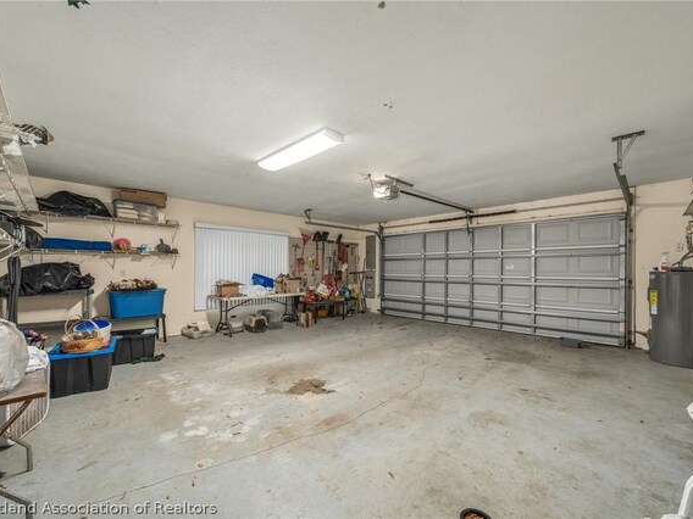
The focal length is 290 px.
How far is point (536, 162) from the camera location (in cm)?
351

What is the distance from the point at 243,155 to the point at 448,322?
18.7 ft

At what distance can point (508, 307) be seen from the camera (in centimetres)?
594

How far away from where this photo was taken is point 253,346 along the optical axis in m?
4.70

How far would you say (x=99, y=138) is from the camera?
9.44ft

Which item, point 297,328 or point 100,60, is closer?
point 100,60

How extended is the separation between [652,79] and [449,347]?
385cm

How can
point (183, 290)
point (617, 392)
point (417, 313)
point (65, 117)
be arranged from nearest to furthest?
point (65, 117), point (617, 392), point (183, 290), point (417, 313)

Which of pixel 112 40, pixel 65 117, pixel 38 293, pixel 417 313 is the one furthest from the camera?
pixel 417 313

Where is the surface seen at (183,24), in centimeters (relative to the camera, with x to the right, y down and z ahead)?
(-84, -121, 151)

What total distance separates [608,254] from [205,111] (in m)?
6.11

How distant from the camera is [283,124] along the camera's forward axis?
2571mm

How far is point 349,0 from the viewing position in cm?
135

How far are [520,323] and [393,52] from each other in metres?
5.73

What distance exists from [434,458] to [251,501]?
3.77ft

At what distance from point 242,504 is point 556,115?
11.3ft

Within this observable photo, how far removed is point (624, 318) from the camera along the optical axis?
15.3 feet

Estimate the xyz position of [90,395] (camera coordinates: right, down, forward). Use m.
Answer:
(-2.50, 1.33, 2.87)

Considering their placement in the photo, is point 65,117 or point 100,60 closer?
point 100,60

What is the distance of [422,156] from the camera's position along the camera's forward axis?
10.9ft

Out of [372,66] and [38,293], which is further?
[38,293]

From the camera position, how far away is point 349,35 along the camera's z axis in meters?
1.56

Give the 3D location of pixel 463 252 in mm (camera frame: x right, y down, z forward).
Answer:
(2655, -152, 6645)
